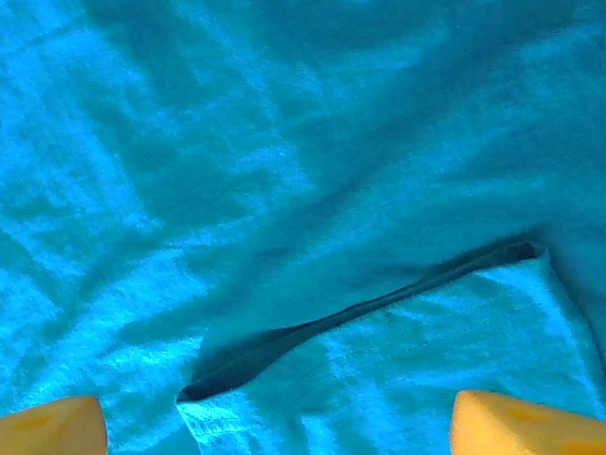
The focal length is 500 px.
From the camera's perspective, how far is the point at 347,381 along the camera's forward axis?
0.195m

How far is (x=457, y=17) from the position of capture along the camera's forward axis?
0.153m

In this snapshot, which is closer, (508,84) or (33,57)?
(508,84)

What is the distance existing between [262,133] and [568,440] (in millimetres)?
134

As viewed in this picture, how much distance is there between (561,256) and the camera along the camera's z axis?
0.165 m

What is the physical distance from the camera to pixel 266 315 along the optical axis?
196mm

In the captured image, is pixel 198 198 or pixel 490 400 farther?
pixel 198 198

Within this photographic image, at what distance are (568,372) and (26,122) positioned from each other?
0.748ft

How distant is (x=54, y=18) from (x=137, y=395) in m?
0.167

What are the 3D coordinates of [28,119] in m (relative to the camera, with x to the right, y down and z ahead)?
(-0.114, -0.045, 0.198)

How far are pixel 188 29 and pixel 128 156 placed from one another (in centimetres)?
5.5

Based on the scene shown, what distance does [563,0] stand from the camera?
0.480 ft

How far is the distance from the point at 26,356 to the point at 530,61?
25.2 centimetres

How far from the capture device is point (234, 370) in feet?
0.676

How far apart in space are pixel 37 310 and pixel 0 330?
0.030 m

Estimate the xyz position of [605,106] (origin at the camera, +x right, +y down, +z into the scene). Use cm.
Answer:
(8.8, -3.6, 15.0)

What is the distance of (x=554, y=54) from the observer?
15.0 centimetres

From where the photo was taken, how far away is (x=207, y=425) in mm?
209

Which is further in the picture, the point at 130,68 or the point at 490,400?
the point at 130,68

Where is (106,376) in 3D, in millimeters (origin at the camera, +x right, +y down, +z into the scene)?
(-94, 72, 233)

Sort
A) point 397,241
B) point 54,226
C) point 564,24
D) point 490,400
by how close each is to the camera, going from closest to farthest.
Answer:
point 490,400, point 564,24, point 397,241, point 54,226

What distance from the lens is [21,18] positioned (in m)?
0.184

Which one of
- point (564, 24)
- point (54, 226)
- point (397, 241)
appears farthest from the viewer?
point (54, 226)
